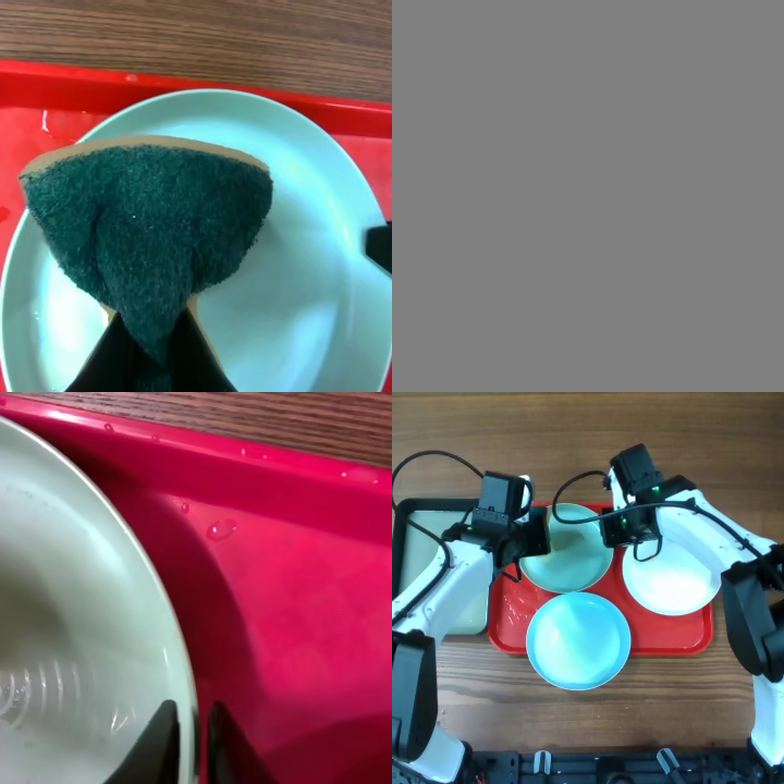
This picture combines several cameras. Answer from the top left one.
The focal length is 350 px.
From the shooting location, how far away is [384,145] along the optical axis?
0.728 ft

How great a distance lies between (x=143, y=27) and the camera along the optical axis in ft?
0.568

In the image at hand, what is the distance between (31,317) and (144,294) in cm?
9.3

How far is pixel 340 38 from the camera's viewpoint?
0.715ft

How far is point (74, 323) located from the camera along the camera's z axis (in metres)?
0.150

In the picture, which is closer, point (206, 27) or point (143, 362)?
point (143, 362)

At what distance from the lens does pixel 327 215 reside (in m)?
0.198

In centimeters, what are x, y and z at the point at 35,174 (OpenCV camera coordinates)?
(-3.6, -0.5, 7.5)

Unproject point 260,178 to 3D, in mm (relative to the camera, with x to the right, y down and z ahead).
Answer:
(15, -4, 85)

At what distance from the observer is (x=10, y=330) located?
13.4cm

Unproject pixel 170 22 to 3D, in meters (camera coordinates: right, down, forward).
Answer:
(-0.013, -0.088, 0.179)

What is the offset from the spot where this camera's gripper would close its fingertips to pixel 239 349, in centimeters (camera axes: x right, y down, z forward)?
(3.3, 4.2, 8.3)

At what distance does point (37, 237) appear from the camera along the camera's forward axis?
0.142 metres

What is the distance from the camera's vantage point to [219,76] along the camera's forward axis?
0.187 meters

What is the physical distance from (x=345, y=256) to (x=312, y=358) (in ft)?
0.186

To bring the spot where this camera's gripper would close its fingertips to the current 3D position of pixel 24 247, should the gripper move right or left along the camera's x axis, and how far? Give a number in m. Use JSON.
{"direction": "left", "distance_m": 0.058}

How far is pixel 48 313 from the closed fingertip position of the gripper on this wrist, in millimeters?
75

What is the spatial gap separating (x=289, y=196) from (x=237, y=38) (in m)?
0.089

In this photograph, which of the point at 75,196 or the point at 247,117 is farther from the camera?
the point at 247,117

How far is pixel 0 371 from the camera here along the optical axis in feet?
0.452

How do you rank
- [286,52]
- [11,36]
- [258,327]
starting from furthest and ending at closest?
[286,52], [258,327], [11,36]

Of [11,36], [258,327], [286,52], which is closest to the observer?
[11,36]

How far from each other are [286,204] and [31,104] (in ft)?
0.439

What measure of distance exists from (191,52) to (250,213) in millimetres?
126

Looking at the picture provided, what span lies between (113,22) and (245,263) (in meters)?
0.135

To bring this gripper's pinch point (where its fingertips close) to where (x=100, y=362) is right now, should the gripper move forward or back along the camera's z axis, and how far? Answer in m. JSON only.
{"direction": "back", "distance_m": 0.033}

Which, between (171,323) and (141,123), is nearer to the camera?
(171,323)
